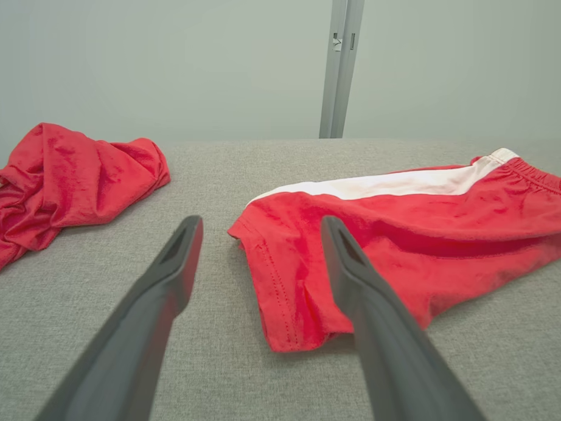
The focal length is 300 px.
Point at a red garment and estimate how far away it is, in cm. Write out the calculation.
Pixel: (72, 178)
Opposite edges: (9, 159), (48, 244)
Size in the image = √((48 - 9)² + (244 - 159)²) = 94 px
Real size ≈ 8.2 cm
Distance from the camera = focal length · real size / size in the image = 300 · 8.2 / 94 = 26.2 cm
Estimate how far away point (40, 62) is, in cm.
61.4
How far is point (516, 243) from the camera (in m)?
0.213
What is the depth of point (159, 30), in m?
0.614
